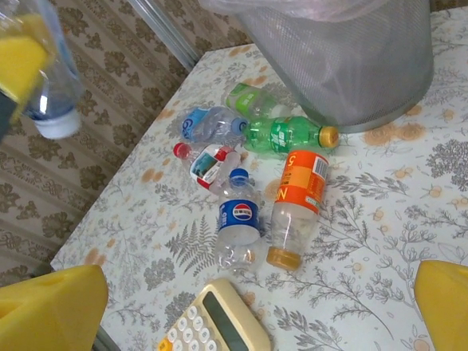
The blue label at [236, 211] lies roughly 33 centimeters from the fingertips.
The forward distance from the fingertips along the gripper's pointing direction to the green bottle at [282, 135] is 37 centimeters.
Relative to the end effector, the green bottle at [282, 135] falls on the right.
